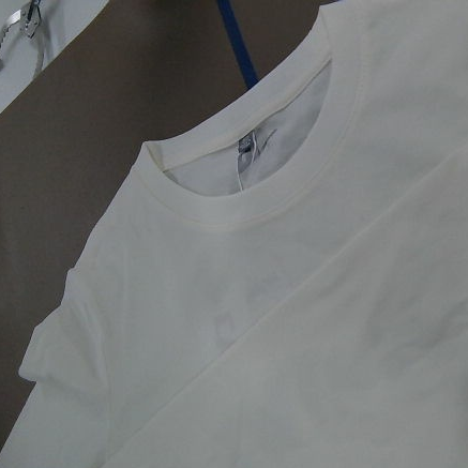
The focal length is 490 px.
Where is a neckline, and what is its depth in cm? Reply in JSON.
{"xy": [331, 42], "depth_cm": 31.9}
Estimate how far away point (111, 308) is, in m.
0.403
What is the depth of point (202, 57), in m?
0.377
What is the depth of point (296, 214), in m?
0.322
